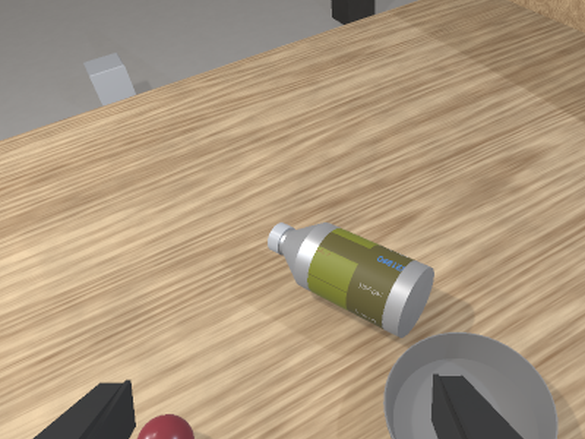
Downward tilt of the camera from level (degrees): 44
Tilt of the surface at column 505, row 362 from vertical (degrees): 13
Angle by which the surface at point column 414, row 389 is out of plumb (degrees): 90
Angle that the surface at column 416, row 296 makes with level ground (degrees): 89
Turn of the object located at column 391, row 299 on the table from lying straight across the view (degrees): 38
